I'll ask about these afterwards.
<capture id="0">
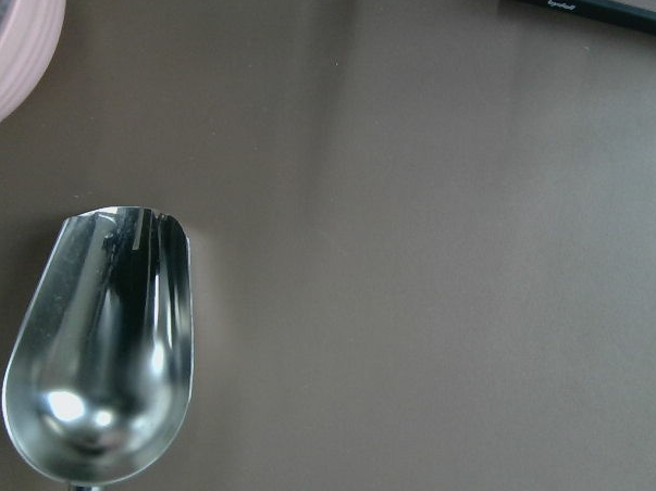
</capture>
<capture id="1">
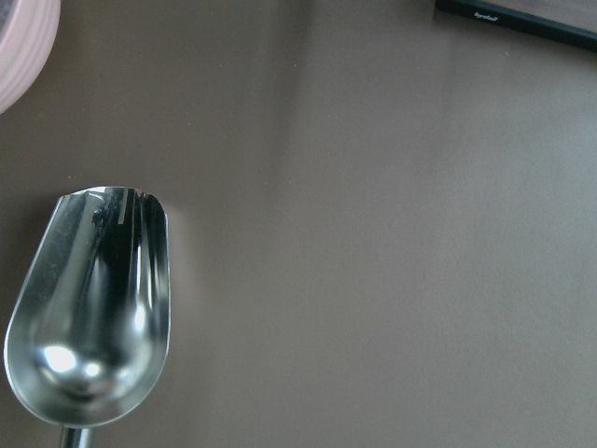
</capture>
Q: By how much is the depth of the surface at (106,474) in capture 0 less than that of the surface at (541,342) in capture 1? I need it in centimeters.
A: 5.4 centimeters
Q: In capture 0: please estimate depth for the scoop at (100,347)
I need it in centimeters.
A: about 27.1 centimeters
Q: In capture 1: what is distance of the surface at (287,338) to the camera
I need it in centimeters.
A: about 30.5 centimeters
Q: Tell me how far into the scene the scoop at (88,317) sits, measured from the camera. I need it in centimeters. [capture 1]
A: about 26.8 centimeters
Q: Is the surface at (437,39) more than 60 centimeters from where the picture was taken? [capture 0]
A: nope
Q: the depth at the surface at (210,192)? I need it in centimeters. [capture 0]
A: about 29.8 centimeters
